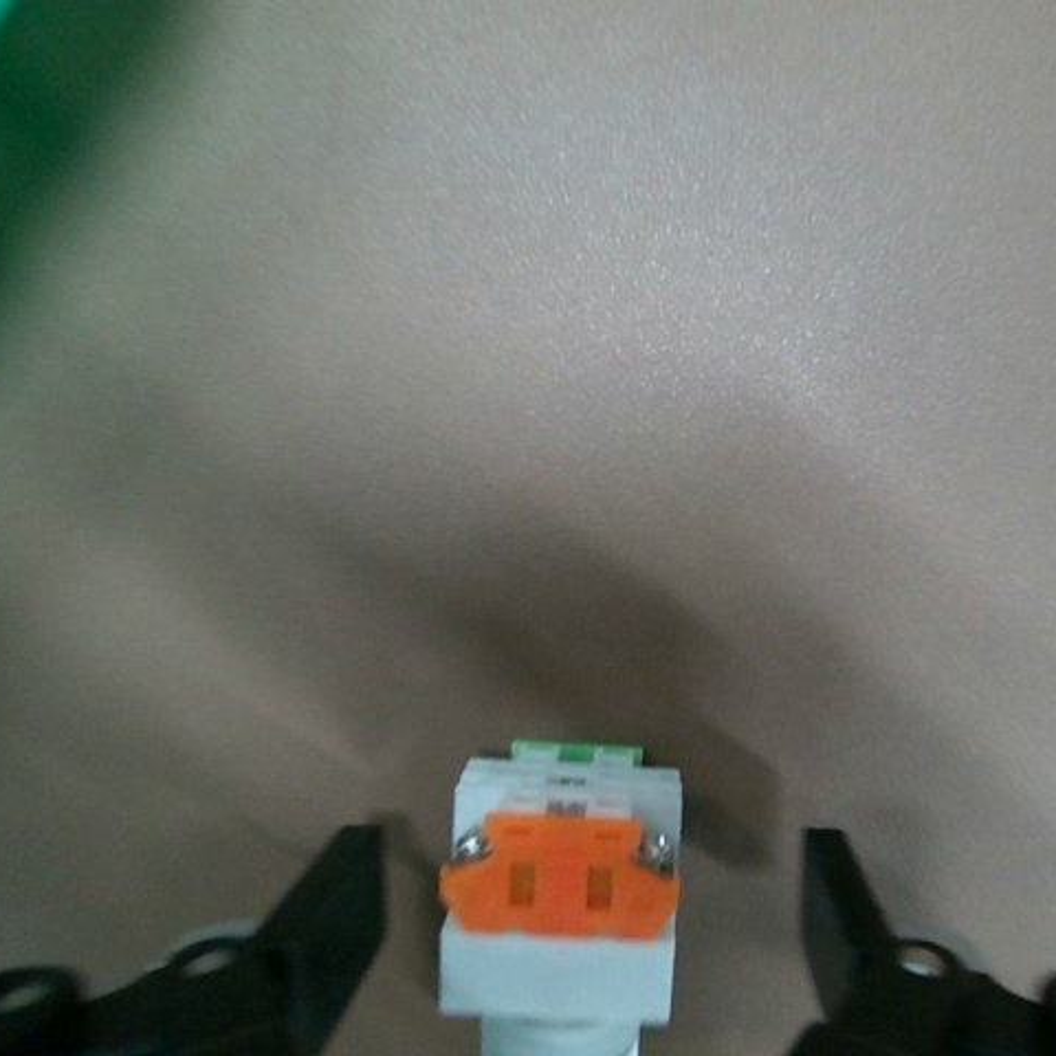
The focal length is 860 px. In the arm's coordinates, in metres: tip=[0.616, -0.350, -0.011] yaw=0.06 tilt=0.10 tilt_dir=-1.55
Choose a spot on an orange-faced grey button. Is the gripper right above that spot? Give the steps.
Orange-faced grey button: at (559, 894)
Spot straight below the gripper: (593, 859)
Offset right in the picture ≈ -0.004 m
Offset up in the picture ≈ 0.008 m (measured in the arm's xy plane; from this camera angle, the point appears below the landing spot)
Picture right, in the arm's axes = (cos(yaw), sin(yaw)) = (cos(0.06), sin(0.06)) = (0.998, 0.060)
Picture up, in the arm's axes = (-sin(yaw), cos(yaw)) = (-0.060, 0.998)
Move = offset right * picture right + offset up * picture up = -0.004 * (0.998, 0.060) + 0.008 * (-0.060, 0.998) = (-0.004, 0.008) m
New position = tip + move = (0.616, -0.350) + (-0.004, 0.008) = (0.612, -0.342) m
Distance to move = sqrt((-0.004)^2 + 0.008^2) = 0.009 m
Lined up (within 0.02 m)? 0.009 < 0.02, so yes
